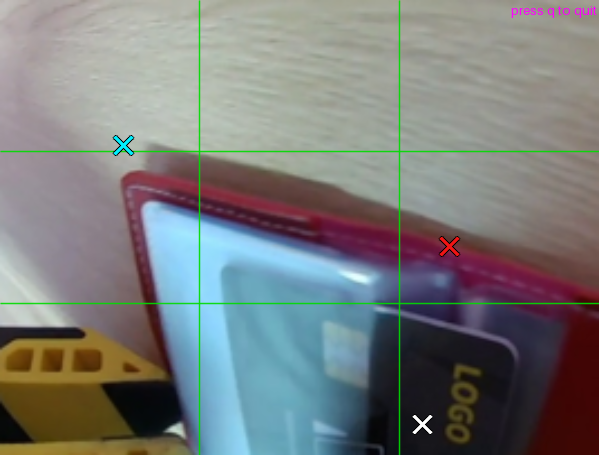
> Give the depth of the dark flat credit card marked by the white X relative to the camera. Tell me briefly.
It's roughly 7.8cm from the lens.
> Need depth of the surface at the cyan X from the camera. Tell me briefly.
That's 12.6cm.
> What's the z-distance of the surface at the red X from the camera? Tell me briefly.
I'd say 7.3cm.
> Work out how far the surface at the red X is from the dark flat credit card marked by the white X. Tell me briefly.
Best guess: 3.1cm.
